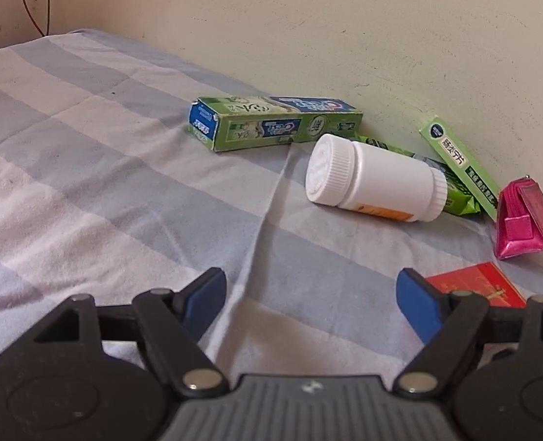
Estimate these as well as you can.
Going by depth from the camera, is pixel 247,400 the nearer one relative to pixel 133,79? Answer yes or no. yes
depth of pixel 62,27 relative to pixel 448,161, how much more Roughly 5.2 inches.
Let me know the depth of pixel 14,255. The camera is 5.9 inches from pixel 14,255.
Depth estimate for pixel 157,121, please. Close to 11.4 inches.
